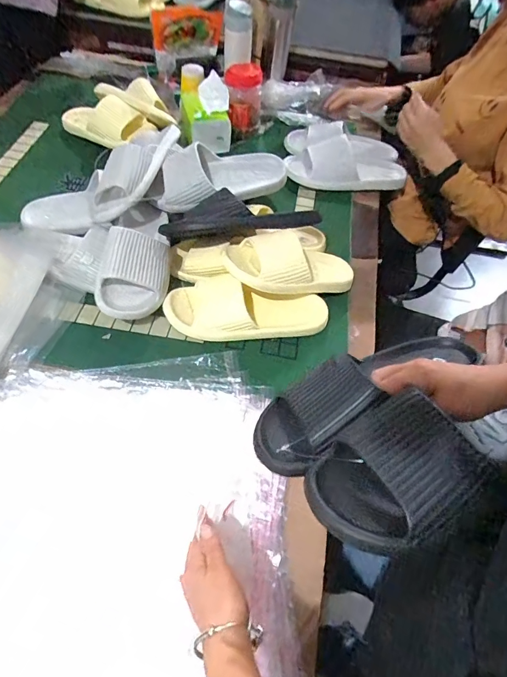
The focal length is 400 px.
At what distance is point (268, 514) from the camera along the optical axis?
49.1cm

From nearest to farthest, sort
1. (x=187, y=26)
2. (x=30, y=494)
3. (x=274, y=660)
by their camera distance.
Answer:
1. (x=274, y=660)
2. (x=30, y=494)
3. (x=187, y=26)

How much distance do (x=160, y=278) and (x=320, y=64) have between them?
91.6cm

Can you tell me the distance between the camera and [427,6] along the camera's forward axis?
4.662 feet

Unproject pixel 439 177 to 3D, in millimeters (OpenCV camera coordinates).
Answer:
(408, -352, 869)

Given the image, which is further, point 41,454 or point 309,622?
point 41,454

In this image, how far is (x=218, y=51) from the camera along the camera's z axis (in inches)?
43.34

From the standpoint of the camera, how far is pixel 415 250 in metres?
1.073

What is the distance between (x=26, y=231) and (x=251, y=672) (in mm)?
748

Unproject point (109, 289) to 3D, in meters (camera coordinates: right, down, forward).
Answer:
(-0.226, -0.076, 0.623)

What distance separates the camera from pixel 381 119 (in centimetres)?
108.9

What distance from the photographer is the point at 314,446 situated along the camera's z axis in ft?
1.256

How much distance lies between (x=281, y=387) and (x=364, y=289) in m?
0.268

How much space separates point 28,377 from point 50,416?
0.200 ft

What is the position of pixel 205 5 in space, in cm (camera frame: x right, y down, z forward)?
(-15.7, -108.6, 129.5)

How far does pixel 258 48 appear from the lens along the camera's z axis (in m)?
1.015

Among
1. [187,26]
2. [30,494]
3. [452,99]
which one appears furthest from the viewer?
[187,26]

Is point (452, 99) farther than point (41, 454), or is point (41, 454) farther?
point (452, 99)

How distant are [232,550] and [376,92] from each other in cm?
106.8

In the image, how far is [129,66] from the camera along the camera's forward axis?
3.895 ft

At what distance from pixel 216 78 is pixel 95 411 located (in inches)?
31.24

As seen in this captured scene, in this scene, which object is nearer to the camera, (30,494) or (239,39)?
(30,494)

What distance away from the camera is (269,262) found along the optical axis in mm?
648
